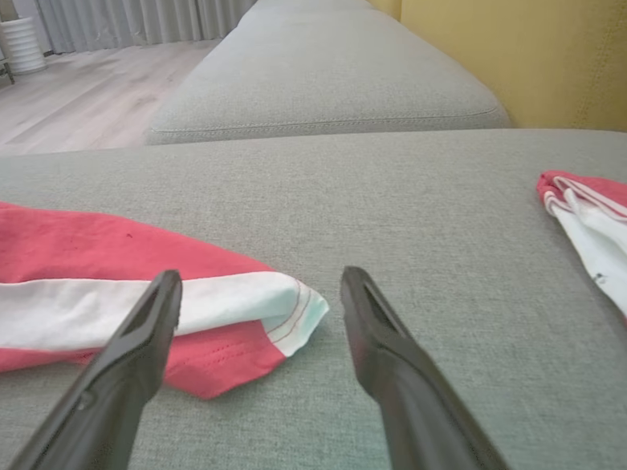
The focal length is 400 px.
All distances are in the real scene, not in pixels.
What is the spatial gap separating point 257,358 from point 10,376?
0.386 feet

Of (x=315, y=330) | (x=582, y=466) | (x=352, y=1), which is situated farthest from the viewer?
(x=352, y=1)

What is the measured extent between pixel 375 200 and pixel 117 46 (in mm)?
3915

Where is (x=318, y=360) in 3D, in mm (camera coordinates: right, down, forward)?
(2, 55, 175)

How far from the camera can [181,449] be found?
0.471ft

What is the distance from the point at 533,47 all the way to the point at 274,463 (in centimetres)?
64.2

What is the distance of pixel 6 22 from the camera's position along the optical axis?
2.468m

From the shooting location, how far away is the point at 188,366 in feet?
0.519

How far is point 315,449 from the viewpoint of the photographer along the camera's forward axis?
0.146 meters

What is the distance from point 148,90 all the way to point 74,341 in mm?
2238

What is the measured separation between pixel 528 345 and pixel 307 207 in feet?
0.484

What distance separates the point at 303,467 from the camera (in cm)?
14.1

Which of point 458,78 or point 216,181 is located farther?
point 458,78

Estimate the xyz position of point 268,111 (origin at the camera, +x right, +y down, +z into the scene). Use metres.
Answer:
(-0.066, -0.182, 0.585)

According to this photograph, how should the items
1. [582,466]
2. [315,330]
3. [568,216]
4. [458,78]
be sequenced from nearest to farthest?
[582,466] < [315,330] < [568,216] < [458,78]

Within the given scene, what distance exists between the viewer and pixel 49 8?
3.154 m

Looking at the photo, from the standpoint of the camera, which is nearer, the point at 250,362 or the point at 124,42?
the point at 250,362

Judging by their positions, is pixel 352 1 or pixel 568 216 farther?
pixel 352 1

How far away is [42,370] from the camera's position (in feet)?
0.547

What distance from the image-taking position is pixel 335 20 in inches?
44.39

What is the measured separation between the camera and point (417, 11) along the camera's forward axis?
119.1 centimetres

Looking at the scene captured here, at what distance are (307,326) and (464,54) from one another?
0.812 metres

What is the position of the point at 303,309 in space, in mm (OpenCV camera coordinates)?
(-5, 33, 178)
